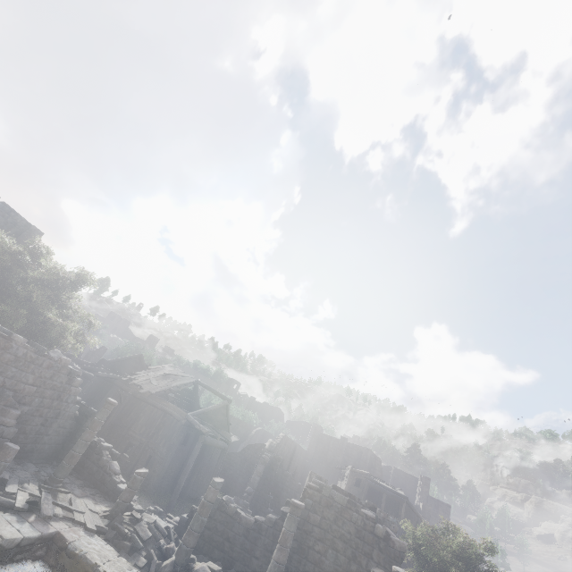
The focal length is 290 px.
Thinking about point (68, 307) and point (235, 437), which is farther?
point (235, 437)

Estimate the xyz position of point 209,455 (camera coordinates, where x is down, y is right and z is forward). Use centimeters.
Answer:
(1622, -732, 2739)

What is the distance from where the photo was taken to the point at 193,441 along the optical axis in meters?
24.7

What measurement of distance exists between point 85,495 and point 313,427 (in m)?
71.7

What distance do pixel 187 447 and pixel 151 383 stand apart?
7122 mm

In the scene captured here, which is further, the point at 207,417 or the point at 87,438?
the point at 207,417

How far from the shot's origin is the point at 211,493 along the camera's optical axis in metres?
11.9

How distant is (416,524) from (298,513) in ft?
112

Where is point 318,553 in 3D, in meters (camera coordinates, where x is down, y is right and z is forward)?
(11.87, 1.45, 12.69)

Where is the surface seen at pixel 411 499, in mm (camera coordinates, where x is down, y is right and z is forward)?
(38849, 22886, 52125)

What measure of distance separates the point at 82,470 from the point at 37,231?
27.1m

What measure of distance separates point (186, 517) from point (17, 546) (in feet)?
23.9

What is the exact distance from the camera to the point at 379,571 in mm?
10445

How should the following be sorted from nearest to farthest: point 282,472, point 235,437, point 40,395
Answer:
point 40,395 < point 282,472 < point 235,437

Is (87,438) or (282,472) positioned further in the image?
(282,472)

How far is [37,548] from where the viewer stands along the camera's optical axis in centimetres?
889

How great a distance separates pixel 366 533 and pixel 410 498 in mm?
51689

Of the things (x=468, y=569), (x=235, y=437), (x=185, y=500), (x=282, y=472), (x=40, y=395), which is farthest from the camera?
(x=235, y=437)

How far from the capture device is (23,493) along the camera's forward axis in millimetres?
10492

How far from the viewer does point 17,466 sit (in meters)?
13.1

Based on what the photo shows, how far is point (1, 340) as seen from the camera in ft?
38.0

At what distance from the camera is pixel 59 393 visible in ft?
47.7

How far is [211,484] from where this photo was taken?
12125mm
